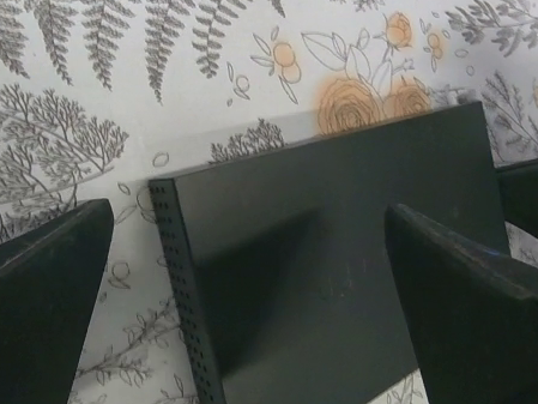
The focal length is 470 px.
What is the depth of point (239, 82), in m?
0.18
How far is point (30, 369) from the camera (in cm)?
9.7
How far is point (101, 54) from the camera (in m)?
0.16
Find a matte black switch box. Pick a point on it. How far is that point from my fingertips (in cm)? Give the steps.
Where the fingertips would meet: at (246, 213), depth ≈ 14.9 cm
Matte black switch box: at (296, 332), depth ≈ 15.9 cm
Forward = object depth − fingertip depth = 15.9 − 14.9 = 1.0 cm
Right of the fingertips ≈ 1.7 cm
Down from the fingertips ≈ 4.2 cm
Total distance = √(forward² + right² + down²) = √(1.0² + 1.7² + 4.2²) = 4.6 cm
